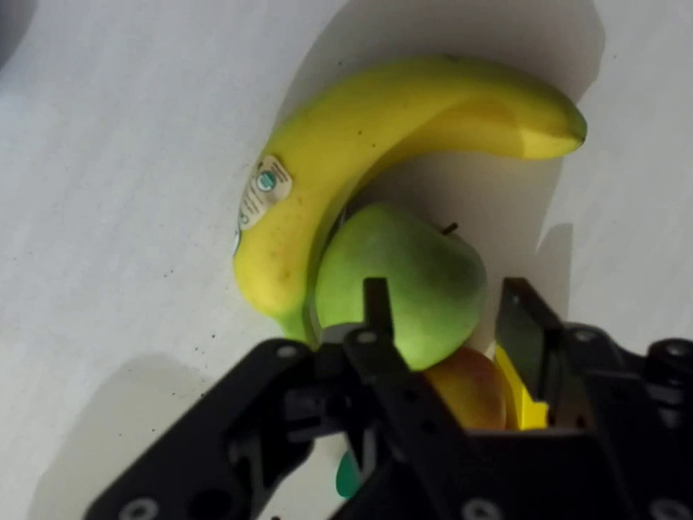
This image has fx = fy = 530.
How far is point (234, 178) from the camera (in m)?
0.233
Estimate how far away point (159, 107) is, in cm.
21.9
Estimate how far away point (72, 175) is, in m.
0.217
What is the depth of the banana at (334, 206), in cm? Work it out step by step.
Real size ≈ 15.0 cm
Edges: (236, 279), (516, 71)
Size in the image = √((516 - 236)² + (279 - 71)²) = 349 px
Depth = focal length × real size / size in the image = 530 × 15.0 / 349 = 22.8 cm
